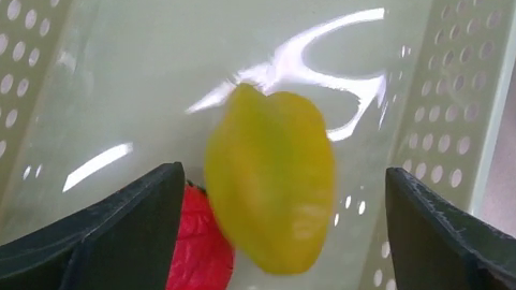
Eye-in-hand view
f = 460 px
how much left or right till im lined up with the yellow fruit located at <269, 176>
6 millimetres to the left
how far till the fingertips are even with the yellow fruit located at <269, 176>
8 millimetres
